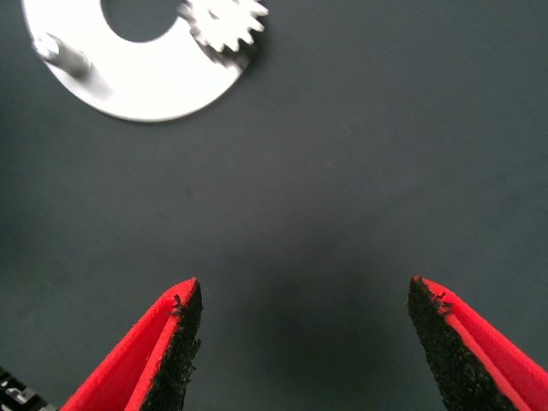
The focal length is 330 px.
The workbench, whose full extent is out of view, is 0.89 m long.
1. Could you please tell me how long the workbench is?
0.89 m
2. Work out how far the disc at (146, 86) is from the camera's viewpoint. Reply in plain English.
That's 186 mm.
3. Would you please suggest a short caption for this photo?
Gripper above a gear plate
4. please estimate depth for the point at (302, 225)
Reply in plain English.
Somewhere near 199 mm.
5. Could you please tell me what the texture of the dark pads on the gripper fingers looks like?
The pads look rough and crumbly, with ragged edges.
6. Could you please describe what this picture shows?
Two red gripper fingers with dark, worn pads reach over a dark surface, where a pale metallic ring-shaped plate carries a small toothed gear and an upright pin.
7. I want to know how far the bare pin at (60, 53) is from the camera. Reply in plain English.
Estimated at 166 mm.
